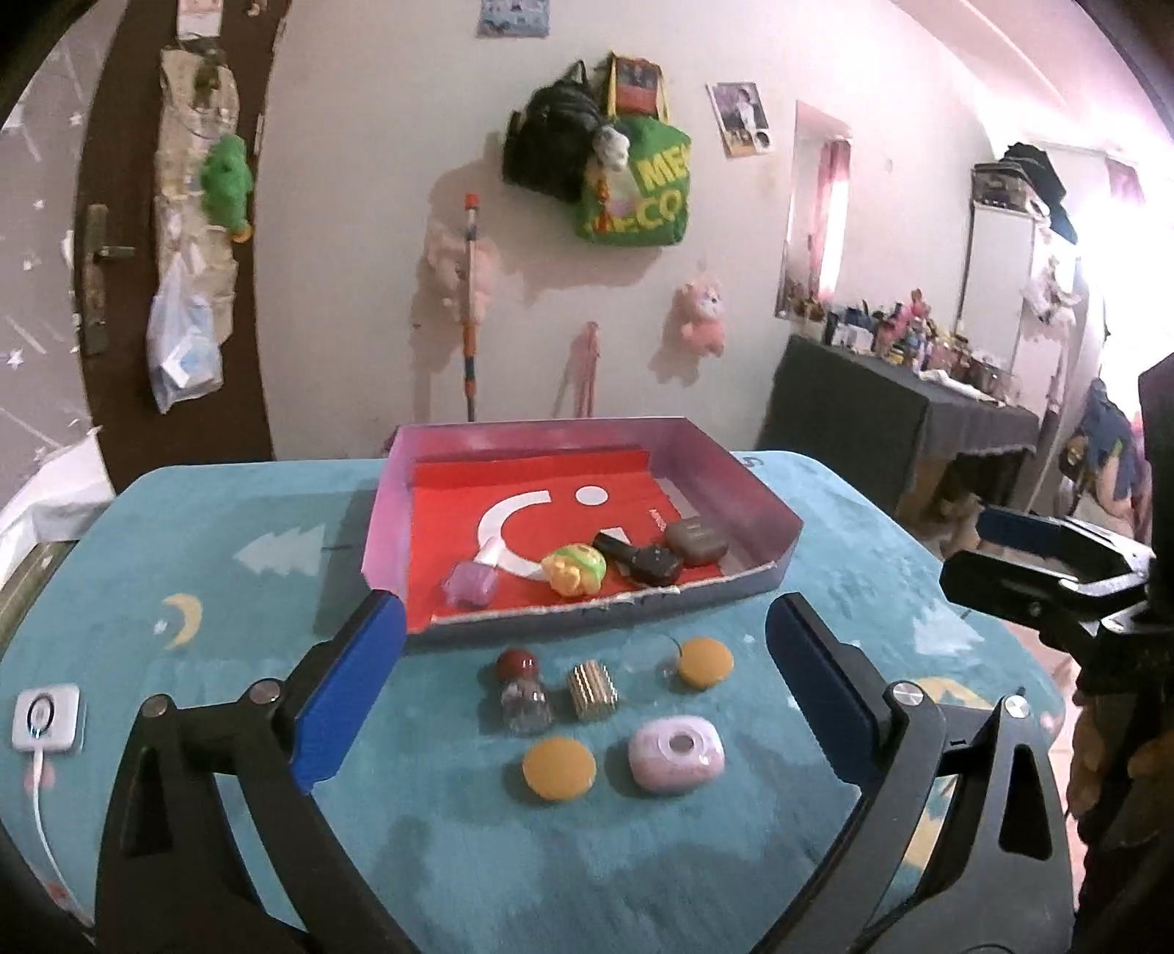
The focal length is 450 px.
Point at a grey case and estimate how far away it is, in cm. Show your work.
Position in the image: (695, 541)
Edges: (672, 522), (718, 561)
Apparent size = sqrt((718 - 672)^2 + (561 - 522)^2) = 60 px
True size: about 5.3 cm
Depth = focal length * true size / apparent size = 450 * 5.3 / 60 = 39.8 cm
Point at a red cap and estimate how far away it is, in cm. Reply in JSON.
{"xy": [517, 665], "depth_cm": 24.4}
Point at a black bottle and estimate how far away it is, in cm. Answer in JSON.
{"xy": [637, 556], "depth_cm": 35.0}
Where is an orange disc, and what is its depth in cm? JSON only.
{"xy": [558, 767], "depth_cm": 19.3}
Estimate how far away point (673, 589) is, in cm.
29.2
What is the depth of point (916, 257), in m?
1.506
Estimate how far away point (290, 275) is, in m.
1.051
